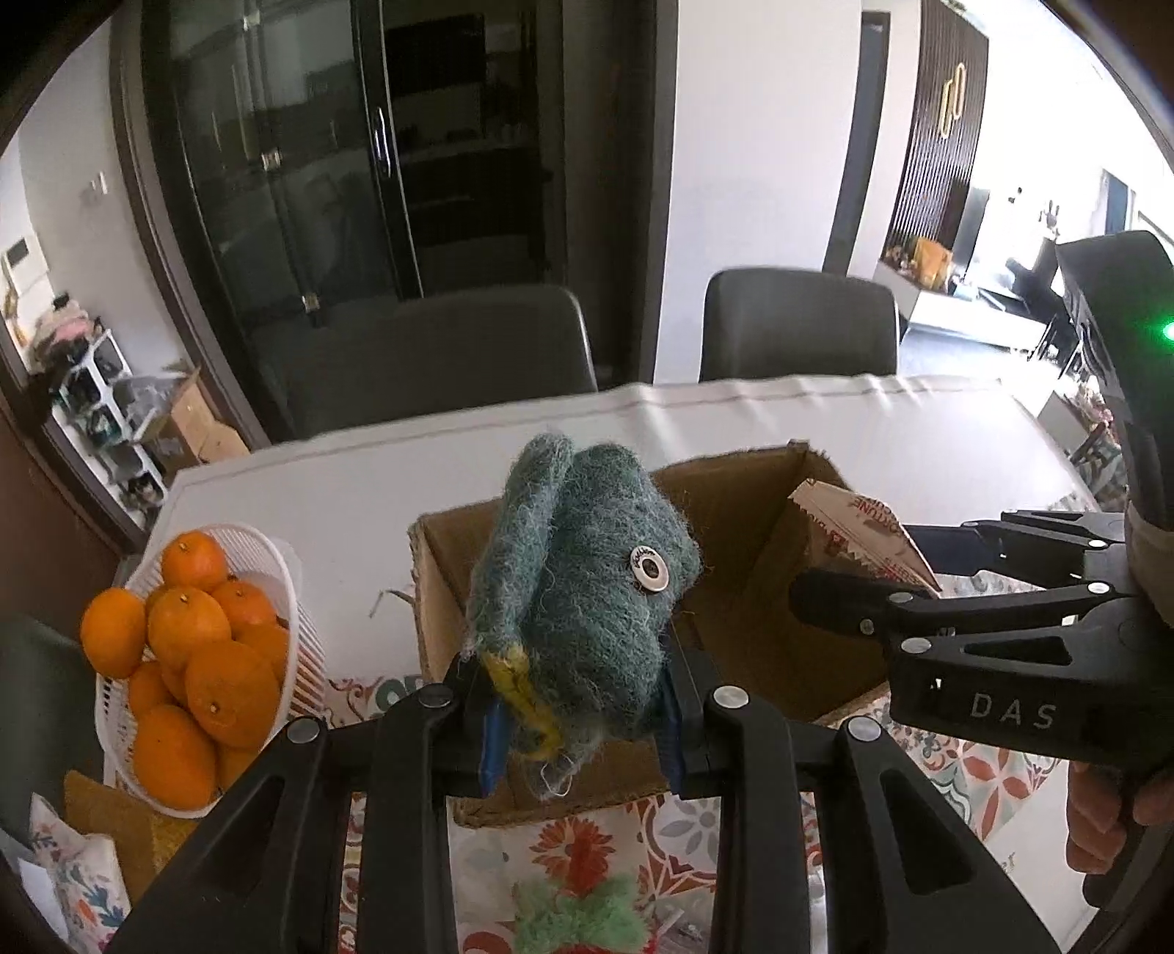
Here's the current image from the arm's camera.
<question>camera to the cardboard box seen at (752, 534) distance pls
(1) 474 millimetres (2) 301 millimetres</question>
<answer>(2)</answer>
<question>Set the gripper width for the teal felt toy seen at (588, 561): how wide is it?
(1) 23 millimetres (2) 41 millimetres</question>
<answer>(2)</answer>
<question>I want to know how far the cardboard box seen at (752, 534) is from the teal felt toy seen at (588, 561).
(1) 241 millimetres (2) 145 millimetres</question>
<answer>(1)</answer>
